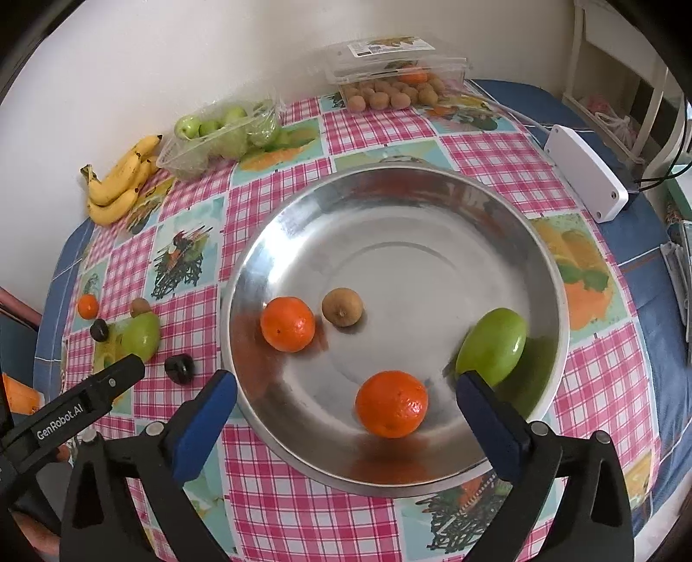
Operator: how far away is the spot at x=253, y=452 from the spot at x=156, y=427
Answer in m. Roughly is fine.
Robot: about 0.13 metres
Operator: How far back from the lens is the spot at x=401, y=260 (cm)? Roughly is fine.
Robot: about 20 centimetres
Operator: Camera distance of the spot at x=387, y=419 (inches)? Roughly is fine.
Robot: about 5 inches
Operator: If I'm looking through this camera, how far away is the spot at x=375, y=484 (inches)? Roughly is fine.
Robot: about 5 inches
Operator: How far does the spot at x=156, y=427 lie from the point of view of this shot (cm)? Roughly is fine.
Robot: about 6 centimetres
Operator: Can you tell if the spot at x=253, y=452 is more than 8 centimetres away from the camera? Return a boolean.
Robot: true
